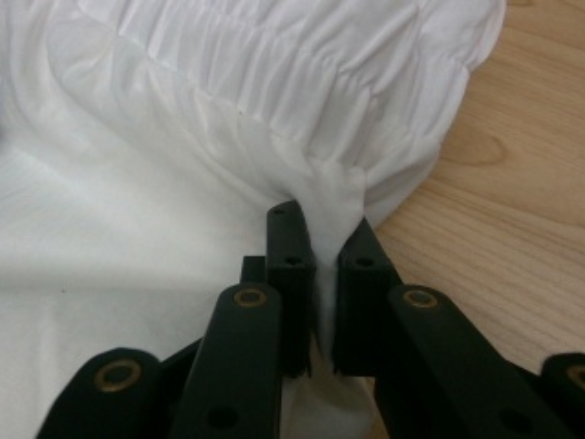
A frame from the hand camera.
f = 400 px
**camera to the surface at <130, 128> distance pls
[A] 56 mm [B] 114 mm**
B

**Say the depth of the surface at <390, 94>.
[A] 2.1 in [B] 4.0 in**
B

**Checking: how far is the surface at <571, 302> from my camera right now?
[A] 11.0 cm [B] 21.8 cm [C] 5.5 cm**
A

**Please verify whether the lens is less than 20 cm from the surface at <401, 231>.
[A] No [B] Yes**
B

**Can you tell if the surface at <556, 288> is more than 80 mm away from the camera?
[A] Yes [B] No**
A

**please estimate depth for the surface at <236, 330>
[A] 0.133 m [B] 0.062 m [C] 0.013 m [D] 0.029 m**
B

